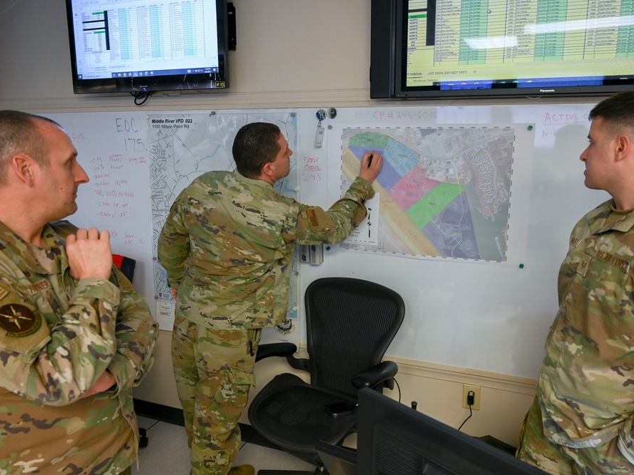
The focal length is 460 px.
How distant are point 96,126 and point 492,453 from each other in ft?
9.46

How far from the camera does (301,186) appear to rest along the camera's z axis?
2.35 meters

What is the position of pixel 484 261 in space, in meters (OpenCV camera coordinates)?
(0.75, 0.11, 2.04)

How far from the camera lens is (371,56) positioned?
80.8 inches

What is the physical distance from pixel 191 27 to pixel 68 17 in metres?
0.82

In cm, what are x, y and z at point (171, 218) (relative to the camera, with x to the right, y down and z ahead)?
(-67, -9, 213)

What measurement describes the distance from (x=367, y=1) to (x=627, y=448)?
1.96 meters

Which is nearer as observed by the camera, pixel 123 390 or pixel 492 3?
pixel 123 390

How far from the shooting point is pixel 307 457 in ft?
7.95

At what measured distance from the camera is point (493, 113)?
1945 millimetres

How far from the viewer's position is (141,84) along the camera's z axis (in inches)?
98.7

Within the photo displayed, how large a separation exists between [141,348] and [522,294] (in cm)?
157

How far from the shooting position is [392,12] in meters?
1.96

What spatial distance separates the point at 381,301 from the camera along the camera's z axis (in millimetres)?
2119

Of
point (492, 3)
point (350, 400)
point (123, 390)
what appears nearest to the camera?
point (123, 390)

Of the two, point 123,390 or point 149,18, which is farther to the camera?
point 149,18

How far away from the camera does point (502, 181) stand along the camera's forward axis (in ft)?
6.43

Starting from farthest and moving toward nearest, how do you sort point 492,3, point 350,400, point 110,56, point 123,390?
point 110,56
point 350,400
point 492,3
point 123,390

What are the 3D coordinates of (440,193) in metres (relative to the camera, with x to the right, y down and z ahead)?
(0.57, -0.20, 2.07)

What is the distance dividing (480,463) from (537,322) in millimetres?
1579

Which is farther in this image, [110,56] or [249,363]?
[110,56]

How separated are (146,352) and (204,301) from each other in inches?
31.1

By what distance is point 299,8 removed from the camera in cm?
224
